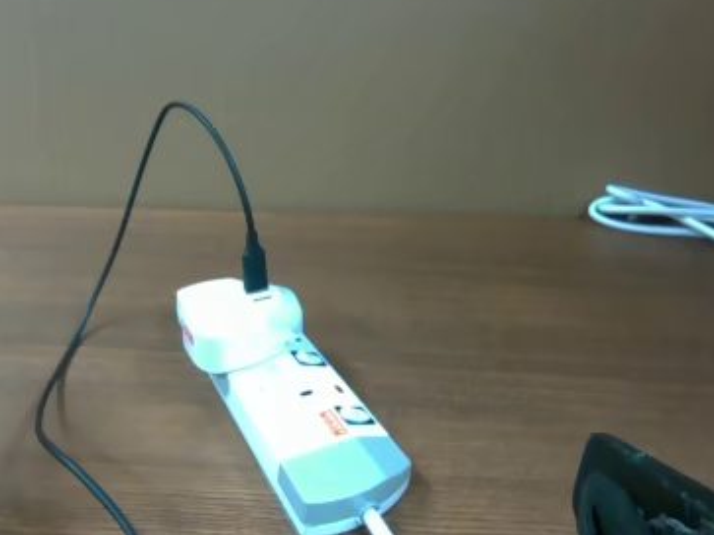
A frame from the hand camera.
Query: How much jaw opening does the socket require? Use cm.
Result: 6.5 centimeters
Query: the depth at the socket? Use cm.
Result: 35.0 centimeters
